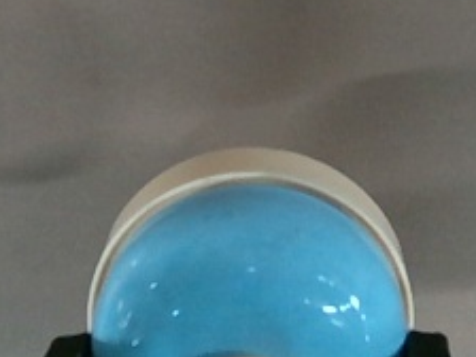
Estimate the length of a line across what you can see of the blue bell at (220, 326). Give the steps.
Real size ≈ 5.8 cm
Endpoints: (88, 326), (413, 326)
Apparent size = 413 - 88 = 325 px
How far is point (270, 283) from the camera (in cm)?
13.7
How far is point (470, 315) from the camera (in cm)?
21.8
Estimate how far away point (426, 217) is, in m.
0.206
